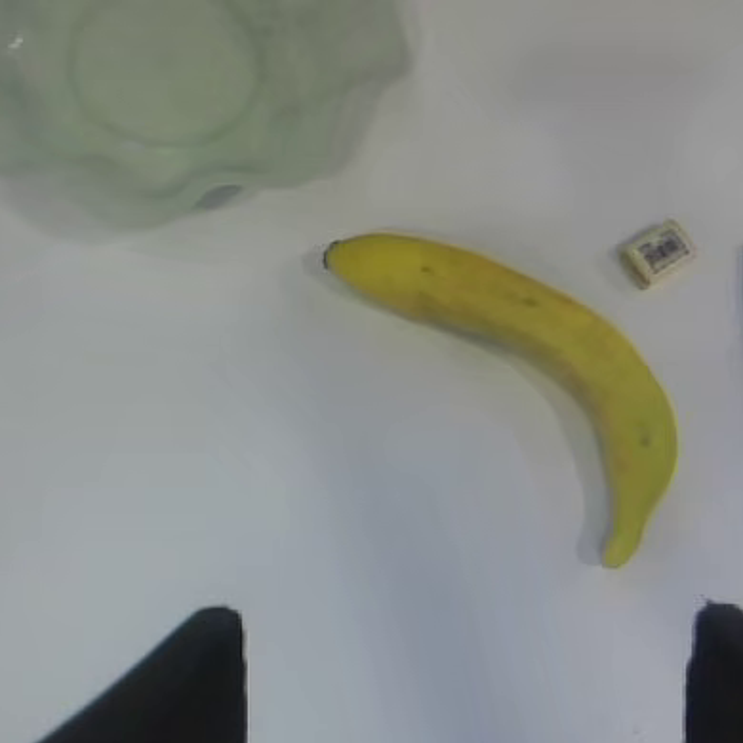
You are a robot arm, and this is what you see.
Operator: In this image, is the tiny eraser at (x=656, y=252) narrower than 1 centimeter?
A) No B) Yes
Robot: A
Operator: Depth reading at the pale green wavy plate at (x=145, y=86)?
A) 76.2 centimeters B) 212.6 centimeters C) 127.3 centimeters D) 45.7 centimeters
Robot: D
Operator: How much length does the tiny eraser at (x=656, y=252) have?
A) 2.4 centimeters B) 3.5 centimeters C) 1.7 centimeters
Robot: B
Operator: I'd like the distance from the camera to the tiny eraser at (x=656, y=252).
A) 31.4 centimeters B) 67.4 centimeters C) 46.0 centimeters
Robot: C
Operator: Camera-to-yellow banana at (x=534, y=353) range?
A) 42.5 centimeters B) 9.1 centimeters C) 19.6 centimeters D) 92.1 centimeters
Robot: A
